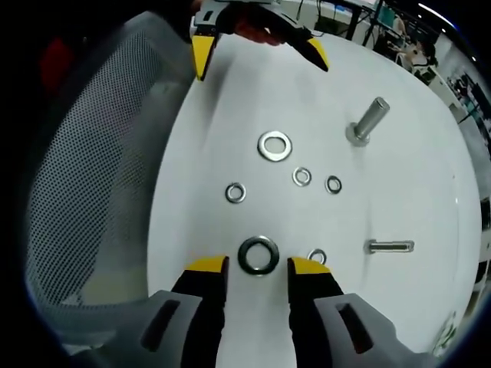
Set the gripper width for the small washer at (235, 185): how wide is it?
0.018 m
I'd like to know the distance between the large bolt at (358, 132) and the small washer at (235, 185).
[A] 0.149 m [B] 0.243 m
A
